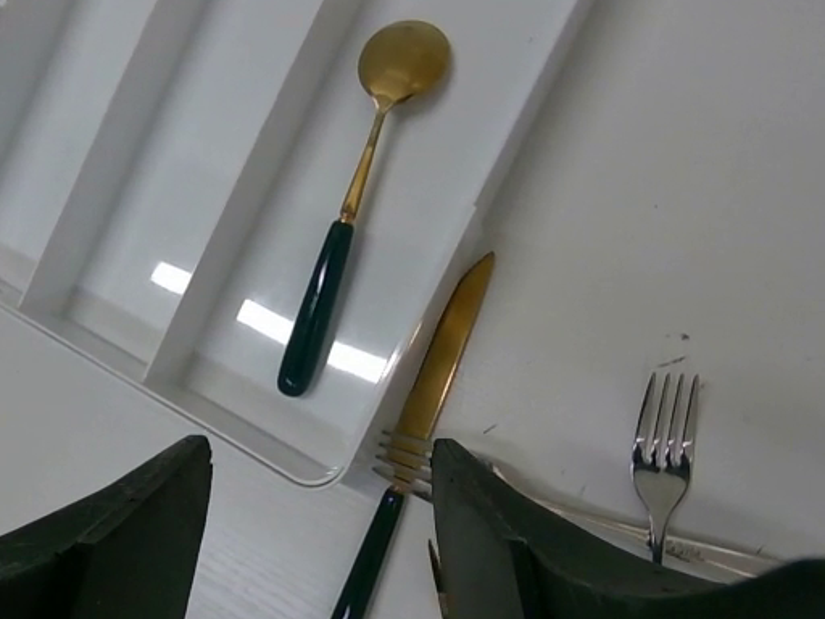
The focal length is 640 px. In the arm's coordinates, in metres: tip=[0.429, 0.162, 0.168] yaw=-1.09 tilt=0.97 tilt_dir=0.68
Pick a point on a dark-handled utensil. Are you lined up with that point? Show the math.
Dark-handled utensil: at (405, 444)
Where the gripper would land if lowered vertically: (421, 435)
Error right in the image ≈ -0.008 m
Error up in the image ≈ -0.005 m
Image right, in the arm's axes = (cos(yaw), sin(yaw)) = (cos(-1.09), sin(-1.09)) = (0.462, -0.887)
Image up, in the arm's axes = (-sin(yaw), cos(yaw)) = (0.887, 0.462)
Move = error right · image right + error up · image up = -0.008 · (0.462, -0.887) + (-0.005) · (0.887, 0.462) = (-0.008, 0.005) m
New position = tip + move = (0.429, 0.162) + (-0.008, 0.005) = (0.421, 0.167) m
Distance to move = √((-0.008)² + 0.005²) = 0.009 m
Lined up (within 0.02 m)? 0.009 < 0.02, so yes
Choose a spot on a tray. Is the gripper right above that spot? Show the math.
Tray: at (140, 202)
Where the gripper would land if lowered vertically: (421, 435)
Error right in the image ≈ -0.146 m
Error up in the image ≈ 0.119 m
Image right, in the arm's axes = (cos(yaw), sin(yaw)) = (cos(-1.09), sin(-1.09)) = (0.462, -0.887)
Image up, in the arm's axes = (-sin(yaw), cos(yaw)) = (0.887, 0.462)
Move = error right · image right + error up · image up = -0.146 · (0.462, -0.887) + 0.119 · (0.887, 0.462) = (0.038, 0.184) m
New position = tip + move = (0.429, 0.162) + (0.038, 0.184) = (0.467, 0.346) m
Distance to move = √(0.038² + 0.184²) = 0.188 m
Lined up (within 0.02 m)? 0.188 ≥ 0.02, so no
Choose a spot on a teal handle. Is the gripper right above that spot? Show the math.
Teal handle: at (305, 347)
Where the gripper would land if lowered vertically: (421, 435)
Error right in the image ≈ -0.052 m
Error up in the image ≈ 0.039 m
Image right, in the arm's axes = (cos(yaw), sin(yaw)) = (cos(-1.09), sin(-1.09)) = (0.462, -0.887)
Image up, in the arm's axes = (-sin(yaw), cos(yaw)) = (0.887, 0.462)
Move = error right · image right + error up · image up = -0.052 · (0.462, -0.887) + 0.039 · (0.887, 0.462) = (0.011, 0.064) m
New position = tip + move = (0.429, 0.162) + (0.011, 0.064) = (0.440, 0.226) m
Distance to move = √(0.011² + 0.064²) = 0.065 m
Lined up (within 0.02 m)? 0.065 ≥ 0.02, so no
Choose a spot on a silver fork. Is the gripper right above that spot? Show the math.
Silver fork: at (667, 424)
Where the gripper would land if lowered vertically: (421, 435)
Error right in the image ≈ 0.102 m
Error up in the image ≈ 0.005 m
Image right, in the arm's axes = (cos(yaw), sin(yaw)) = (cos(-1.09), sin(-1.09)) = (0.462, -0.887)
Image up, in the arm's axes = (-sin(yaw), cos(yaw)) = (0.887, 0.462)
Move = error right · image right + error up · image up = 0.102 · (0.462, -0.887) + 0.005 · (0.887, 0.462) = (0.052, -0.088) m
New position = tip + move = (0.429, 0.162) + (0.052, -0.088) = (0.481, 0.074) m
Distance to move = √(0.052² + (-0.088)²) = 0.102 m
Lined up (within 0.02 m)? 0.102 ≥ 0.02, so no
